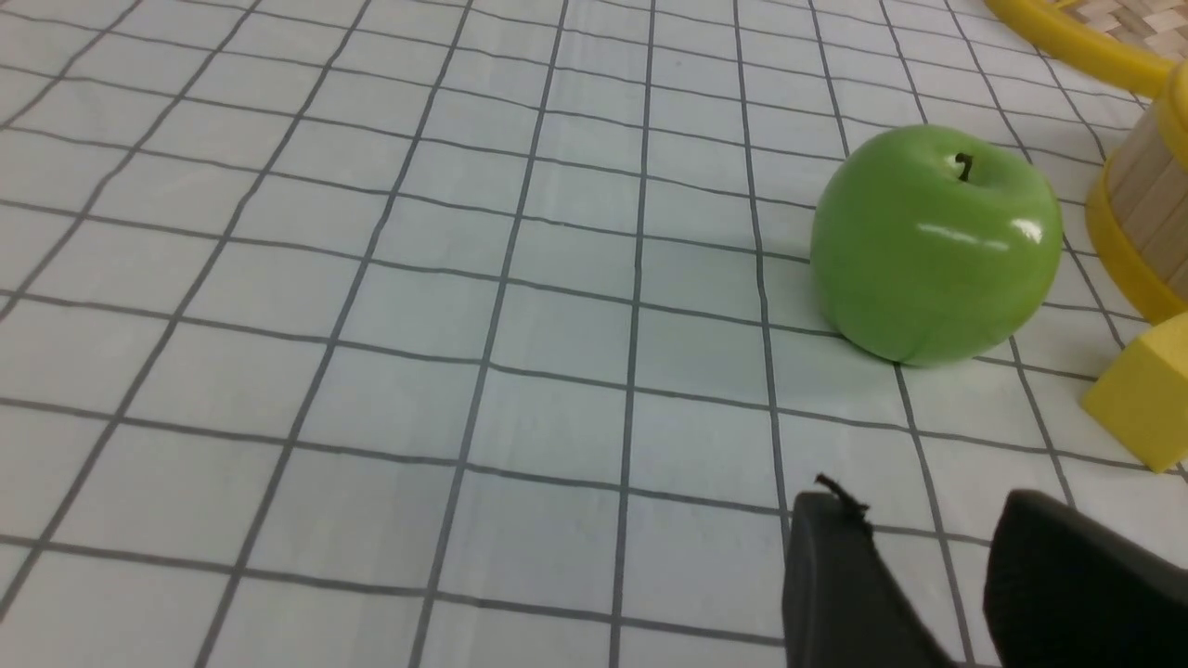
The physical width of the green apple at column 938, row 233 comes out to 3.1 inches.
